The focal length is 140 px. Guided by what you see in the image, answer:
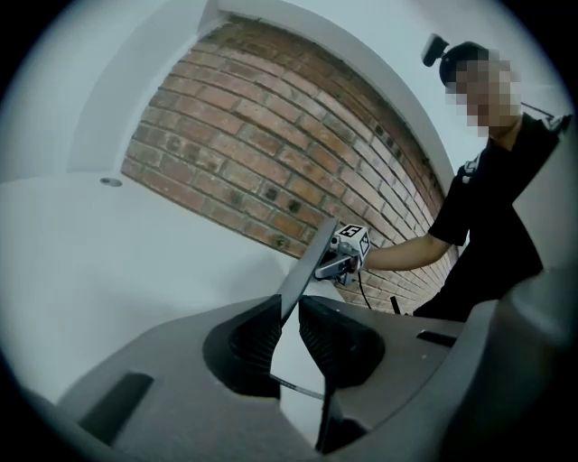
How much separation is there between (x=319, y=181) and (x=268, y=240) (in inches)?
9.36

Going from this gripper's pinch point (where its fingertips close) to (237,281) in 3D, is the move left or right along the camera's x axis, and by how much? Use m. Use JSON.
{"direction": "left", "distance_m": 0.092}

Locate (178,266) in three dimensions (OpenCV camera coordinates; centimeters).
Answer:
(-16.0, 5.5, 16.5)

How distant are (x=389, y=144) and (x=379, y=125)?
0.270 ft

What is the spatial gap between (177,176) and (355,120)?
0.578m

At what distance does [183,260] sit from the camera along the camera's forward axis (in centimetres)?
18.2

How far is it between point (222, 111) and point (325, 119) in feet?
0.982

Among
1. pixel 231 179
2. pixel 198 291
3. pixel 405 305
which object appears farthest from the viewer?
pixel 405 305

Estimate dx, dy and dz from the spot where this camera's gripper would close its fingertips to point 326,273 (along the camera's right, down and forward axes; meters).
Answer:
(0.079, 0.047, 0.182)

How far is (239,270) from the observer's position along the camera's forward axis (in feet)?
0.794

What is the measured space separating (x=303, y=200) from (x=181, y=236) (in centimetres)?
32.8

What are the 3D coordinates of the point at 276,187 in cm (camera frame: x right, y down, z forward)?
(-3.2, -12.0, 37.7)

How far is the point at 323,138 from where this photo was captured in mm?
359

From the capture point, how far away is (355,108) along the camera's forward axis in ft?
1.121

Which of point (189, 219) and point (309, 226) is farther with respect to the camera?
point (309, 226)

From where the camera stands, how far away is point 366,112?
0.350 metres

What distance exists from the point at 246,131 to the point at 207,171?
0.153 meters

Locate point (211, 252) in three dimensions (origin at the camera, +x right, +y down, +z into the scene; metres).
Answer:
(-0.148, 0.045, 0.244)

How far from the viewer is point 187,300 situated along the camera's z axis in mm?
131

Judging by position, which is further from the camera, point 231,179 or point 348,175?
point 348,175

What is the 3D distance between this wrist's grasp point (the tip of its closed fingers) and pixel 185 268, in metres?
0.171

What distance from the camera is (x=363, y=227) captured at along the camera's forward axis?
0.336m

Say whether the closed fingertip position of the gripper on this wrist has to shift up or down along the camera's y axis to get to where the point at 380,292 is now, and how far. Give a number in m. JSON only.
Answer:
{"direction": "down", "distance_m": 0.304}

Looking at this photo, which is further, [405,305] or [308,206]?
[405,305]

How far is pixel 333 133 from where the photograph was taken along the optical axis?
358mm

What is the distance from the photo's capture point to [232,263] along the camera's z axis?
0.250 meters

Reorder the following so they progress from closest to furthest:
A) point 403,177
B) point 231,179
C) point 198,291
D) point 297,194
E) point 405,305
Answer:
point 198,291 → point 231,179 → point 297,194 → point 403,177 → point 405,305
